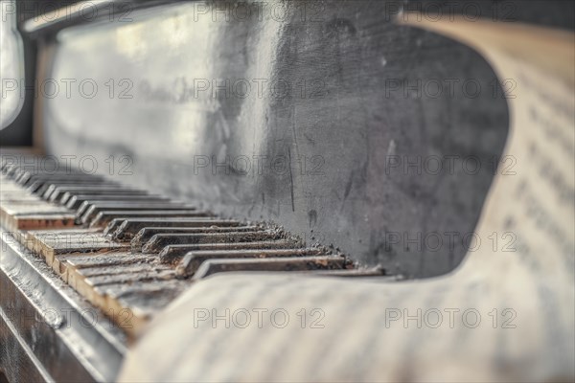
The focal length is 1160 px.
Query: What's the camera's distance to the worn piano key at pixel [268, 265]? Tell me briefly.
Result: Depth: 25.9 inches.
